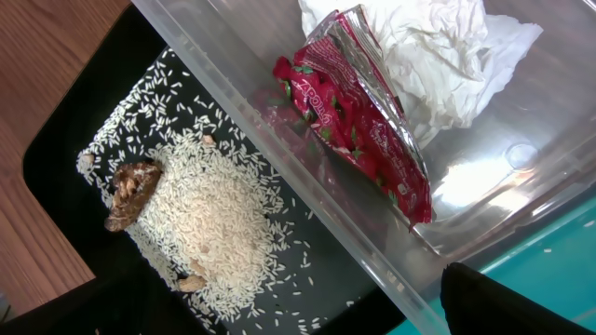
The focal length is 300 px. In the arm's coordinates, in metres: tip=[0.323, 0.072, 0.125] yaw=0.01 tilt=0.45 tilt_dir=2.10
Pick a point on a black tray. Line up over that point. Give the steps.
Black tray: at (127, 54)
Where the gripper would land: (338, 202)
Gap right in the image ≈ -0.161 m
Gap up in the image ≈ 0.111 m
Image right, in the arm's axes = (cos(yaw), sin(yaw)) = (cos(0.01), sin(0.01)) = (1.000, 0.010)
Image up, in the arm's axes = (-sin(yaw), cos(yaw)) = (-0.010, 1.000)
Move = gap right × image right + gap up × image up = -0.161 × (1.000, 0.010) + 0.111 × (-0.010, 1.000) = (-0.162, 0.109) m
New position = tip + move = (0.323, 0.072) + (-0.162, 0.109) = (0.161, 0.181) m
Distance to move = √((-0.162)² + 0.109²) = 0.195 m
Lined up already (within 0.02 m)? 0.195 ≥ 0.02, so no
